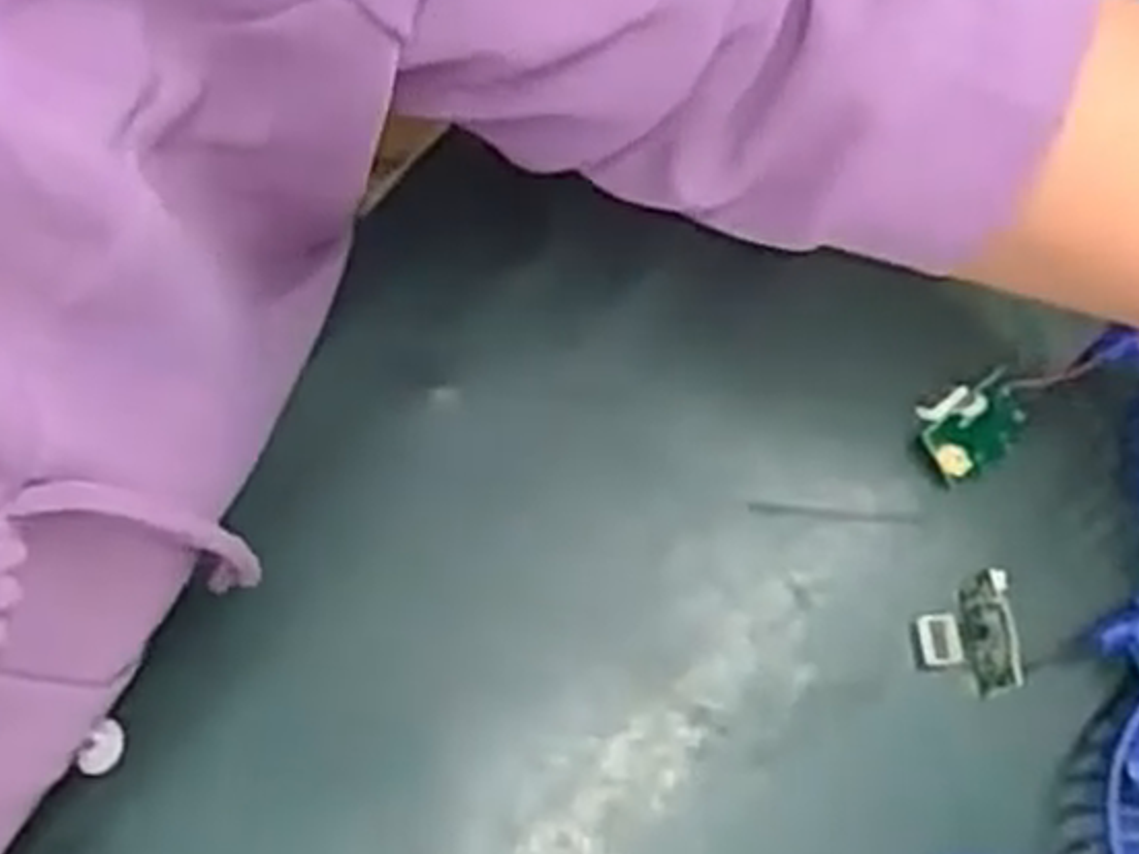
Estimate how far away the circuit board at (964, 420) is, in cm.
44.5
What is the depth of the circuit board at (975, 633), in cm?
43.3
